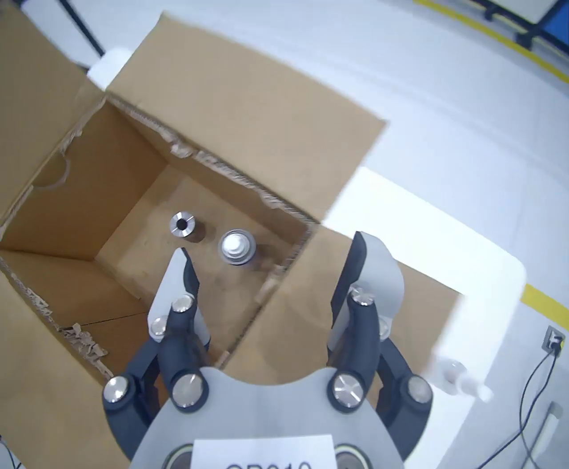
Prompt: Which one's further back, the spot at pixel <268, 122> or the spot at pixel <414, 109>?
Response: The spot at pixel <414, 109>

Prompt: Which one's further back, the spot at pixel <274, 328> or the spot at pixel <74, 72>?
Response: The spot at pixel <74, 72>

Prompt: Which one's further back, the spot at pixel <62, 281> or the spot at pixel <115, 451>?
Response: The spot at pixel <62, 281>

